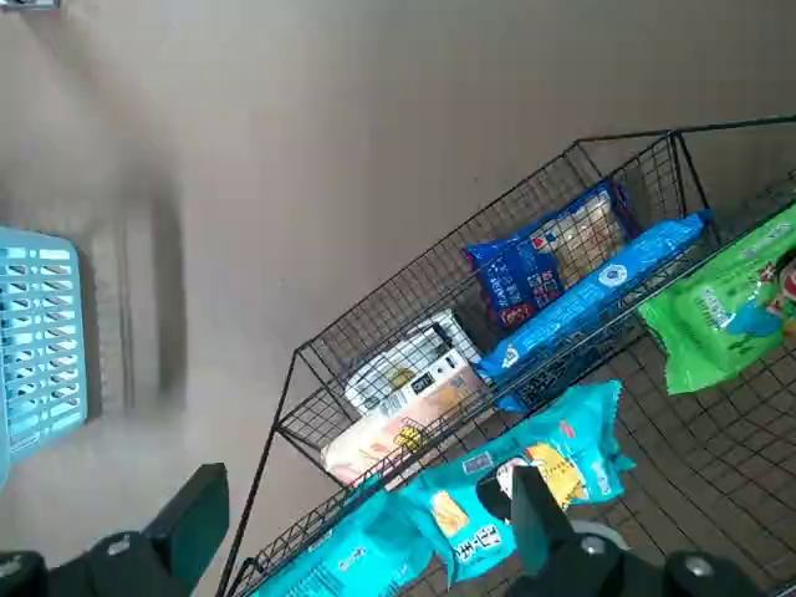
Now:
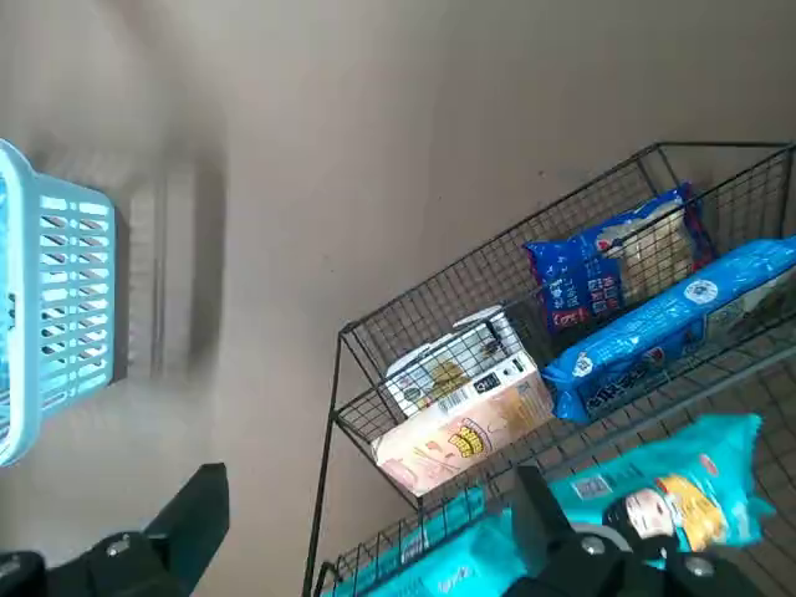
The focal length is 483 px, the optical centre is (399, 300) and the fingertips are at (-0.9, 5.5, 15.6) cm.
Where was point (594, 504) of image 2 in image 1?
[475, 477]
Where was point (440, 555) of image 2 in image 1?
[337, 537]
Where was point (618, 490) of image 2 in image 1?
[497, 462]
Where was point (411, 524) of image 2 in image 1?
[324, 513]
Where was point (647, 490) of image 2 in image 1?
[515, 459]
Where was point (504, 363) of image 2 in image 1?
[438, 362]
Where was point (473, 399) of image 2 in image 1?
[410, 399]
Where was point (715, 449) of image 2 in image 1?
[574, 415]
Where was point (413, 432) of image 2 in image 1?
[358, 436]
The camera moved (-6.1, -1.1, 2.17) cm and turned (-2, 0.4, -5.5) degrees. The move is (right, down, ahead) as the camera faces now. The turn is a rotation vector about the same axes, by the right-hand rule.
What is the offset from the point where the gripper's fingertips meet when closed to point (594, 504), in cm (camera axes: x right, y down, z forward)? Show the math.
Match in image 1: (475, 477)
Lens distortion: small
Without the rotation = (475, 477) rotated by (2, -0.4, 5.5) degrees = (454, 464)
Shift in x = 454 - 594 = -140 px
Pixels from centre = 454 - 399 = 55 px
Depth = (focal length * move right - pixels from centre * move ahead) / shift = (483 * (-6.1) - 55 * 2.17) / (-140) = (-2946.3 - 119.35) / (-140) = -3065.65 / (-140) = 21.9 cm
Right of the camera: about 8.9 cm
Down from the camera: about 9.4 cm
Offset = (right, down, depth) - fingertips = (8.9, 9.4, 21.9) - (-0.9, 5.5, 15.6) = (9.8, 3.9, 6.3) cm
Would the fingertips close on that exact spot? no
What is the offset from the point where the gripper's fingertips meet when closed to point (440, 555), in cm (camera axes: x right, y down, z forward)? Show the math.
Match in image 1: (337, 537)
Lens distortion: small
Without the rotation = (337, 537) rotated by (2, -0.4, 5.5) degrees = (313, 510)
Shift in x = 313 - 440 = -127 px
Pixels from centre = 313 - 399 = -86 px
Depth = (focal length * move right - pixels from centre * move ahead) / shift = (483 * (-6.1) - (-86) * 2.17) / (-127) = (-2946.3 - (-186.62)) / (-127) = -2759.68 / (-127) = 21.7 cm
Right of the camera = (x - centre x) * depth / focal length = (440 - 399) * 21.7 / 483 = 1.8 cm
Down from the camera = (y - centre y) * depth / focal length = (555 - 300) * 21.7 / 483 = 11.5 cm
Offset = (right, down, depth) - fingertips = (1.8, 11.5, 21.7) - (-0.9, 5.5, 15.6) = (2.7, 6.0, 6.1) cm
Would the fingertips close on that exact spot? no
